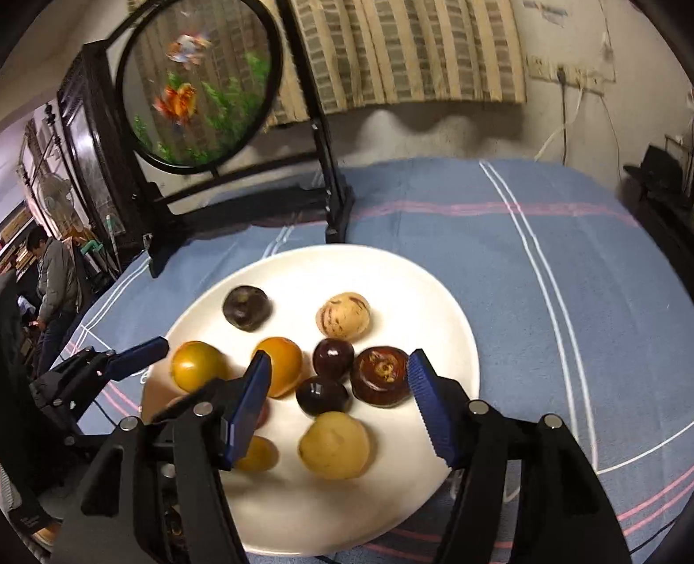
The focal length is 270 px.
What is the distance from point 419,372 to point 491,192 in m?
0.31

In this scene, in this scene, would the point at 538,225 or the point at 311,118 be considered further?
the point at 311,118

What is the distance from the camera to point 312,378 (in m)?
0.16

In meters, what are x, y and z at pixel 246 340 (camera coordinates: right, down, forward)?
(-0.090, 0.053, 0.229)

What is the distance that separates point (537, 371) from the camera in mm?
142

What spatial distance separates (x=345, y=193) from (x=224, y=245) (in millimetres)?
199

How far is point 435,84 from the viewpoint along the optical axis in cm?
64.1

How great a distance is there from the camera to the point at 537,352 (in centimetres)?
15.1

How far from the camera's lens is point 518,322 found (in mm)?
173

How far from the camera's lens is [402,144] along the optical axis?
857mm

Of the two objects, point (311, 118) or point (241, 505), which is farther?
point (311, 118)

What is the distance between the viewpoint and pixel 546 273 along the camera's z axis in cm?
19.5

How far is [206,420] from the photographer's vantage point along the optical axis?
0.07 metres

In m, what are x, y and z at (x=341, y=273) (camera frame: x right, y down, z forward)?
(-0.005, -0.008, 0.246)

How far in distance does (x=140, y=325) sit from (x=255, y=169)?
26.7 centimetres

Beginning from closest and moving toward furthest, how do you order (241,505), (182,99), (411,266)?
(241,505)
(411,266)
(182,99)

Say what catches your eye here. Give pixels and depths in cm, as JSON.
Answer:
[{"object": "dark plum", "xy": [322, 396], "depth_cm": 14.7}, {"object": "white plate", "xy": [438, 301], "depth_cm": 18.4}]

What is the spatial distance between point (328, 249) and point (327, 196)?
0.293ft
